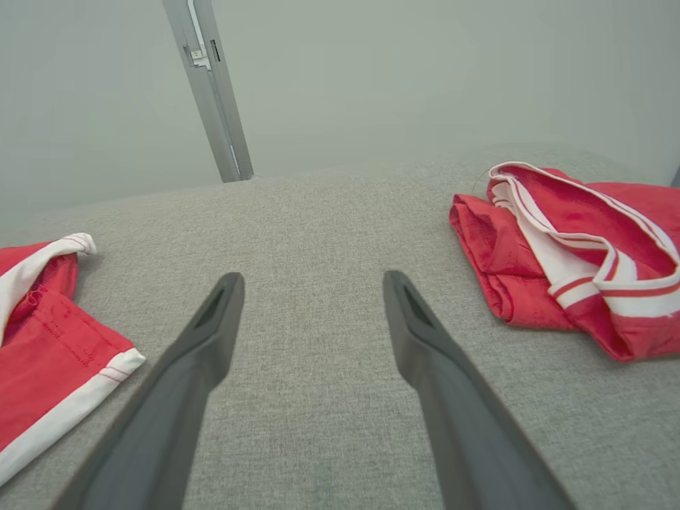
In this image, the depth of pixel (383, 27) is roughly 54.8 centimetres.
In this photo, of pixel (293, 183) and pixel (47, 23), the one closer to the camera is pixel (293, 183).
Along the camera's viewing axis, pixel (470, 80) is 60.7 centimetres out.
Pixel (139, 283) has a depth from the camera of 24.9 centimetres.
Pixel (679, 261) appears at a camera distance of 19.7 centimetres.
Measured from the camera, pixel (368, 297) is 22.6 centimetres away.
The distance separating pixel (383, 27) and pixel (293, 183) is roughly 34.7 centimetres.
